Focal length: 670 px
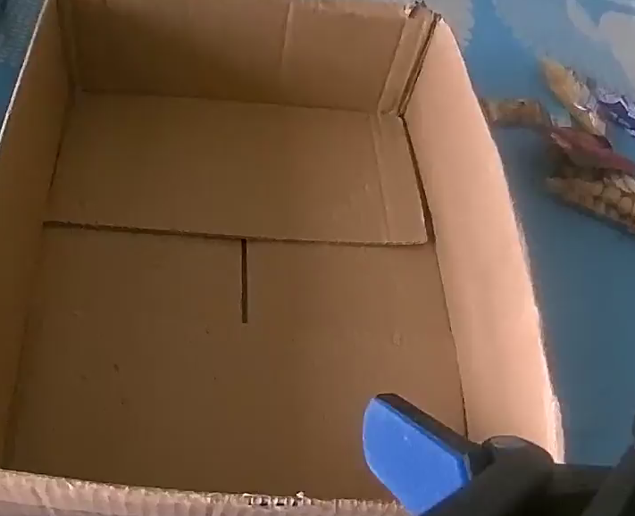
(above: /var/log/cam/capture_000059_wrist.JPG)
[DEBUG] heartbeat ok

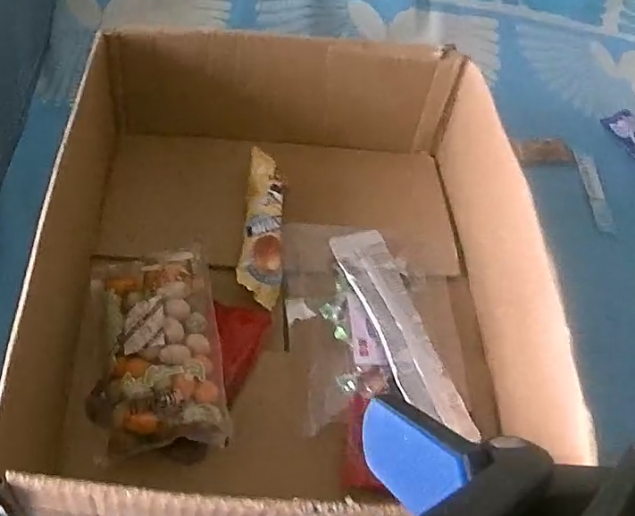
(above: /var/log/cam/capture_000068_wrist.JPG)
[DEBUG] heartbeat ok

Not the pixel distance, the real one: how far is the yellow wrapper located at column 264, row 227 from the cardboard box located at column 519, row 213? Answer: ~169 millimetres.
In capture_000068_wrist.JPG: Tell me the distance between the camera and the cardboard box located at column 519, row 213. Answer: ~404 millimetres.
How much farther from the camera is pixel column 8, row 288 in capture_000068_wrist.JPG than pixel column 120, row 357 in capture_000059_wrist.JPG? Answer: 61 millimetres.
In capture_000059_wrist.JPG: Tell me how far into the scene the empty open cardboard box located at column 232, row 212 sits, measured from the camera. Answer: ~450 millimetres.
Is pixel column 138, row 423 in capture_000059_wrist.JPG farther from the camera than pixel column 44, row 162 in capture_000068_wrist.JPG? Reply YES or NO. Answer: NO.
